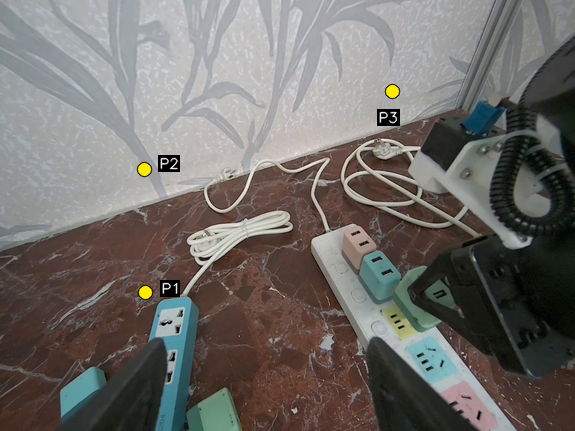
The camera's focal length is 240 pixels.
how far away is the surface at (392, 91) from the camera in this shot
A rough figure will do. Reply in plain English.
Depth: 24 in.
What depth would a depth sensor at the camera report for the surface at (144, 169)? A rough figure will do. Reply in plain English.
I'd say 20 in.
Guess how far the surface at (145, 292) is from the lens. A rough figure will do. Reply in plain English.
About 14 in.
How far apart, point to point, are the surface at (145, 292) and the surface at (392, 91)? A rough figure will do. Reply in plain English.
About 26 in, straight-line.
